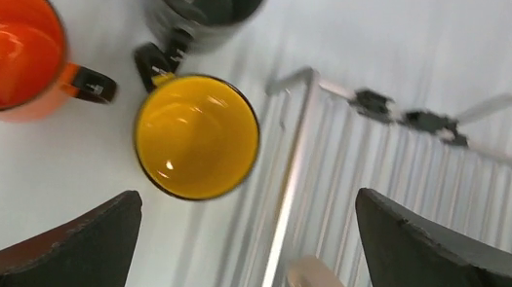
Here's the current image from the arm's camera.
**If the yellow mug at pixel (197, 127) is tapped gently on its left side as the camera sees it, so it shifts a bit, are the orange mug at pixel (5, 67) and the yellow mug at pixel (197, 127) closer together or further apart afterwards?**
Further apart

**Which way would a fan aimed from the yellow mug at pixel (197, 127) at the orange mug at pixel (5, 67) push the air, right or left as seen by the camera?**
Left

